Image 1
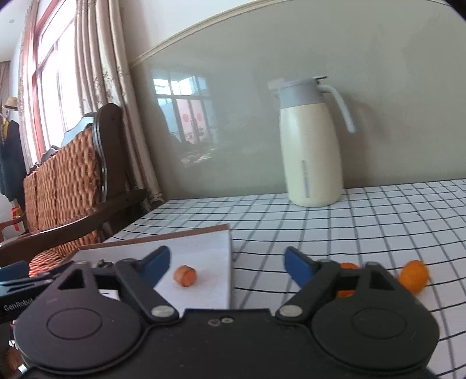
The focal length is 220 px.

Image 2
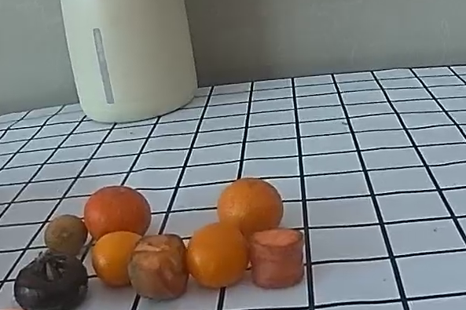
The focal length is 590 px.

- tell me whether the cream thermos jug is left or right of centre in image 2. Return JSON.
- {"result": "left"}
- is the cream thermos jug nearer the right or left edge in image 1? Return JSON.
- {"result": "right"}
